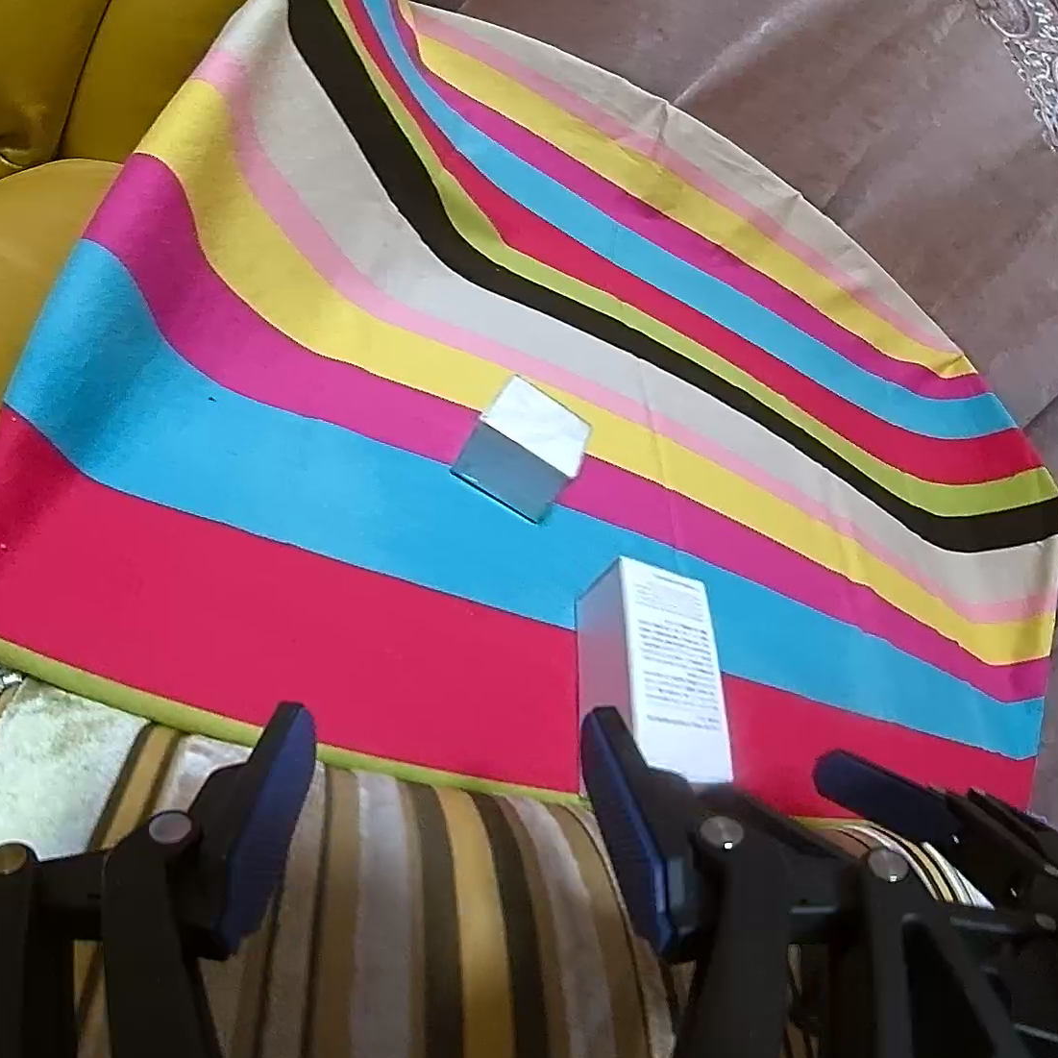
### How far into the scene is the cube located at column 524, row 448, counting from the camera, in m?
0.228 m

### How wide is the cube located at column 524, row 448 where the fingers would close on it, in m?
0.043 m

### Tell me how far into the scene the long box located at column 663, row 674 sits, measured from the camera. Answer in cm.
18.8 cm

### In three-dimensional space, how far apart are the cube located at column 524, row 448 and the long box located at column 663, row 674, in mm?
102 mm

